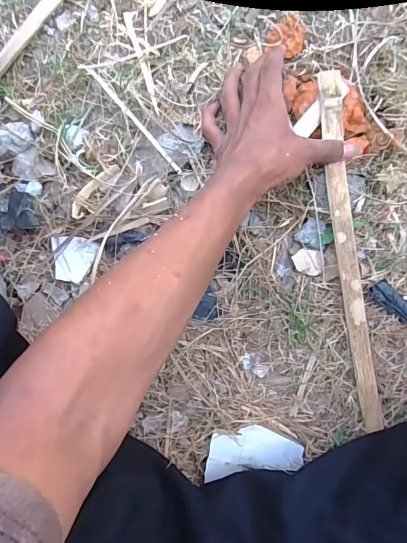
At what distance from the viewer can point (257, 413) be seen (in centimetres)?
39.7

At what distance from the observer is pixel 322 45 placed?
39.5 centimetres

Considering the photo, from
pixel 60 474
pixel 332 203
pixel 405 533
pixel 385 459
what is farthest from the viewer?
pixel 332 203

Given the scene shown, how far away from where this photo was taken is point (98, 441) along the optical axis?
0.19 metres

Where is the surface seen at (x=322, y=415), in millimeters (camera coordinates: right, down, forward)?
(126, 152, 403)

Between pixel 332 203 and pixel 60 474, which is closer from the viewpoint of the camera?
pixel 60 474

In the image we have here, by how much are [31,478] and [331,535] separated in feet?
0.85

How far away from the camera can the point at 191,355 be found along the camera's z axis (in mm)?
415

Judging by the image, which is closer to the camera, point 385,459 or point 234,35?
point 385,459

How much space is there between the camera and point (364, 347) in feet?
1.26

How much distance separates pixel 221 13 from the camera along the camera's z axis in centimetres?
40.5

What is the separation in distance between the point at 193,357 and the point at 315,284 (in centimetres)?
15.1

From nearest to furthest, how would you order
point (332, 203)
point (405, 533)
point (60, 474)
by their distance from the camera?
point (60, 474) → point (405, 533) → point (332, 203)

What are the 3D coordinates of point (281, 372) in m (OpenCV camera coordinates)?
(0.082, 0.106, 0.403)

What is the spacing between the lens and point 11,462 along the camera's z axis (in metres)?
0.15

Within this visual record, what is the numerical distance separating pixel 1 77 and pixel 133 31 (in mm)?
146

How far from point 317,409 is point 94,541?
0.802 feet

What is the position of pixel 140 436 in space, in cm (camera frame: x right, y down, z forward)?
(-7.1, 18.6, 43.0)

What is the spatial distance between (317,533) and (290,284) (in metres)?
0.22

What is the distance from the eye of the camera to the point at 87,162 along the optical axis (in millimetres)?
398

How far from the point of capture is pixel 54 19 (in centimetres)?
40.1

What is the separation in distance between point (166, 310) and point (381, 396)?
0.29 metres

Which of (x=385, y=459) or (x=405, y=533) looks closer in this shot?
(x=405, y=533)
